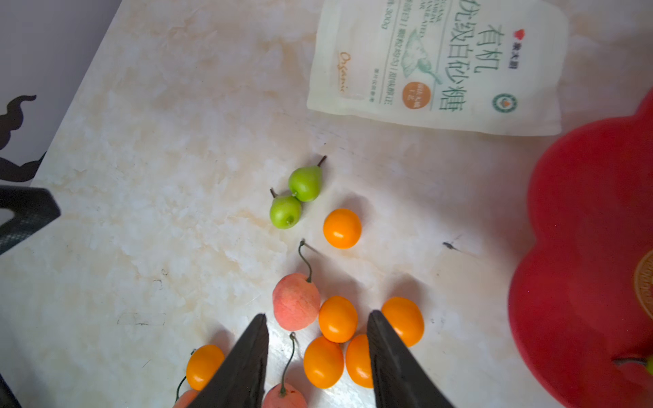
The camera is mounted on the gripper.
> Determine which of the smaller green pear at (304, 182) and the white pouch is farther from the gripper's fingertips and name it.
white pouch
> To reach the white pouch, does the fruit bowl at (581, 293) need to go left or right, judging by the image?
left
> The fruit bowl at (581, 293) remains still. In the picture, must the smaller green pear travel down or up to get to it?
down
